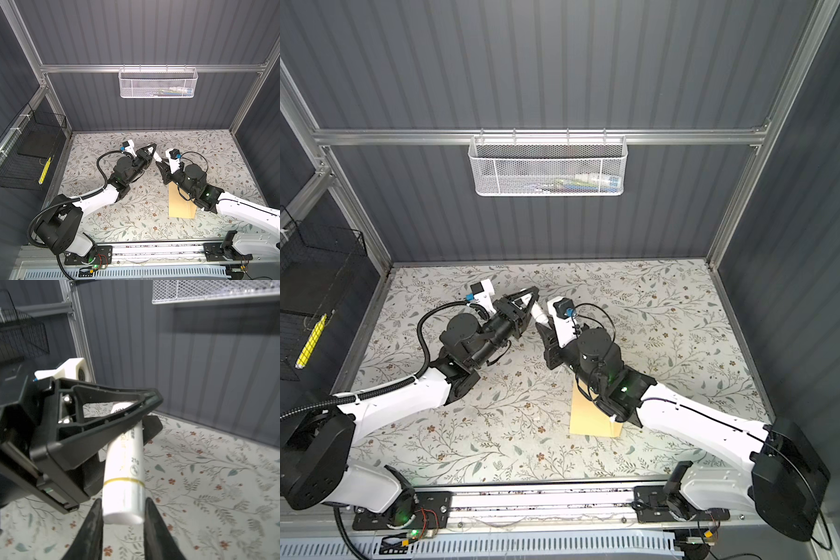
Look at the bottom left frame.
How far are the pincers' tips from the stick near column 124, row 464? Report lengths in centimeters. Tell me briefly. Estimated at 2.5 cm.
